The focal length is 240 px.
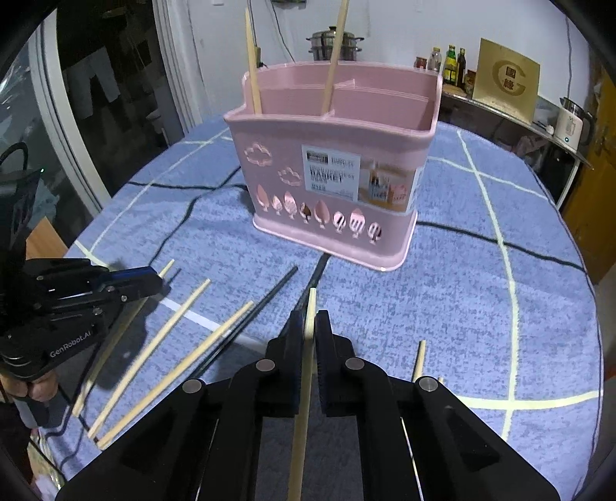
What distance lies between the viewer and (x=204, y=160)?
341 mm

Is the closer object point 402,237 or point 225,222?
point 402,237

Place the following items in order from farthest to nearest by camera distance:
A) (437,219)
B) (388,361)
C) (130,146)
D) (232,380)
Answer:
(130,146)
(437,219)
(388,361)
(232,380)

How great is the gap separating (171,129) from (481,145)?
6.449 feet

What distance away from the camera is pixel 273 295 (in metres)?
0.172

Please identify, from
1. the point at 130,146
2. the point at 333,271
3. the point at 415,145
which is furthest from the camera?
the point at 130,146

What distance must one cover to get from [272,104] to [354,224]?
0.392 feet

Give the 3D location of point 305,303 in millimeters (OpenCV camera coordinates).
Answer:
(-1, 31, 166)

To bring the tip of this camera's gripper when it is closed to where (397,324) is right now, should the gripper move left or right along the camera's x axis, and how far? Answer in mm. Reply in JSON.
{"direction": "right", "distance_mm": 60}

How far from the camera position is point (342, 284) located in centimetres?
17.2

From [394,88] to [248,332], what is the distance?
0.220m

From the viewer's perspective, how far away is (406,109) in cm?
12.2

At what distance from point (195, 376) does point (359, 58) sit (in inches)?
61.70

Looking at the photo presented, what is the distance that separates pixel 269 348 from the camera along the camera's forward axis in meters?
0.088

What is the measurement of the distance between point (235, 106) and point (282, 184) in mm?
1190

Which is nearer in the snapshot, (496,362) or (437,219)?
(496,362)

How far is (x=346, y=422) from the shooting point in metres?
0.112

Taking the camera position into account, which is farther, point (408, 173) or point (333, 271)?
point (333, 271)

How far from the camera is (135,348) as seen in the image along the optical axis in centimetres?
14.9

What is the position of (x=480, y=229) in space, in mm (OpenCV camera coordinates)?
(178, -30, 194)

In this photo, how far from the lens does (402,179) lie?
120mm

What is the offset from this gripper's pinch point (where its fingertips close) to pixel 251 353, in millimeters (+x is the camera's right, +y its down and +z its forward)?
(-37, 26, 16)

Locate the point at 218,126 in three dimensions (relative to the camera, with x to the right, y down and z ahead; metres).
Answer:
(-0.202, -0.306, 0.459)

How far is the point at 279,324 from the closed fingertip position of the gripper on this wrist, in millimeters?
35

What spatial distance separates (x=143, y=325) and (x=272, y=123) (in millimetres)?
188

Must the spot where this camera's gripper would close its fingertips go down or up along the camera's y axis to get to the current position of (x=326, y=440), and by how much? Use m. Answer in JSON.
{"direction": "down", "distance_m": 0.067}

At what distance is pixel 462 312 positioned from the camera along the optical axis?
0.144 metres
